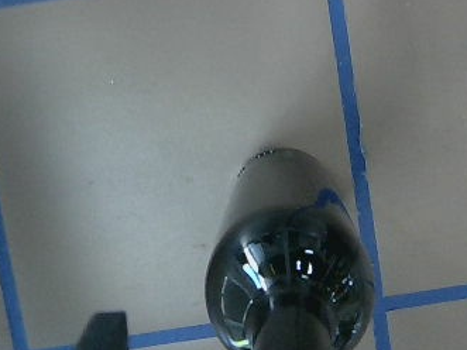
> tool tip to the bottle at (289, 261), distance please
9.5 centimeters
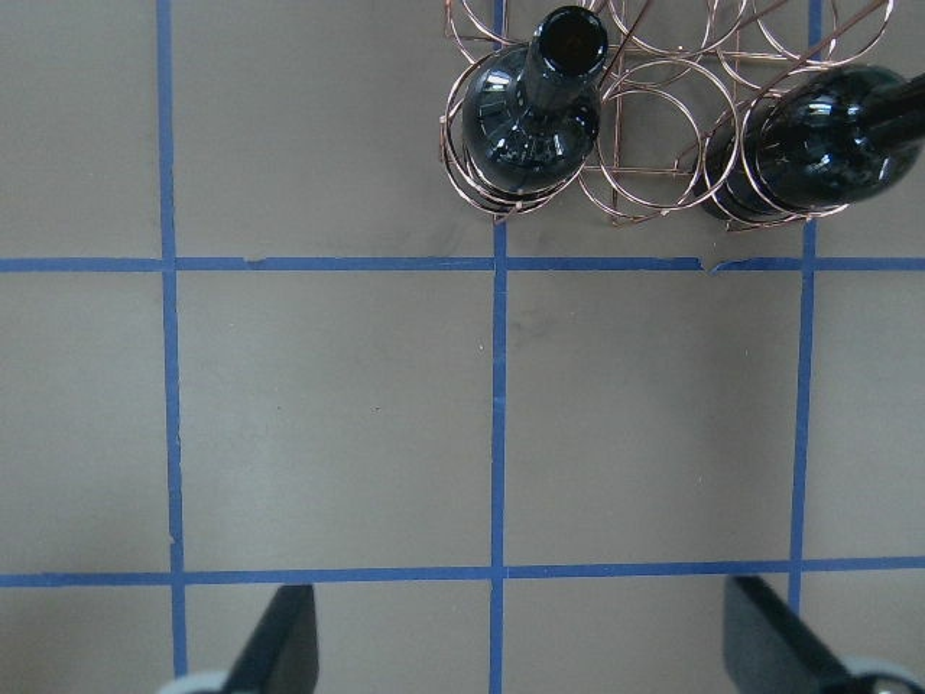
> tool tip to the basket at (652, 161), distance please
41.2 centimeters
